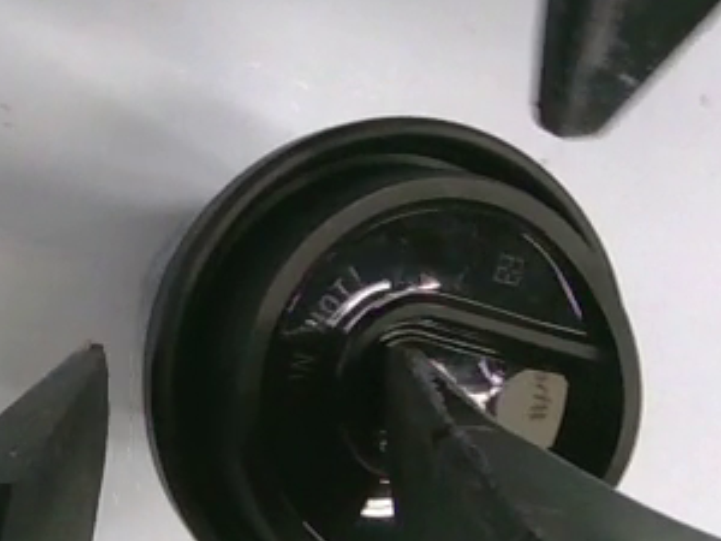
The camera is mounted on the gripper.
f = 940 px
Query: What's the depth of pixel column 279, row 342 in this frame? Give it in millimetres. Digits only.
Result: 143
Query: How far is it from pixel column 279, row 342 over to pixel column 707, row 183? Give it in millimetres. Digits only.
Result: 218
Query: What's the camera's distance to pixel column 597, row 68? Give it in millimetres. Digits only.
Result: 123
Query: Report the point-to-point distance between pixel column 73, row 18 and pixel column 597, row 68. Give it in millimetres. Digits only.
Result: 148
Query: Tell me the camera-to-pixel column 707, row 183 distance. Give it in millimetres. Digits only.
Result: 318
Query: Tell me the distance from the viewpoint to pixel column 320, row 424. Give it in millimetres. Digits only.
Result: 147
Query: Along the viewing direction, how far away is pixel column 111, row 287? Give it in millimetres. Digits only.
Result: 233
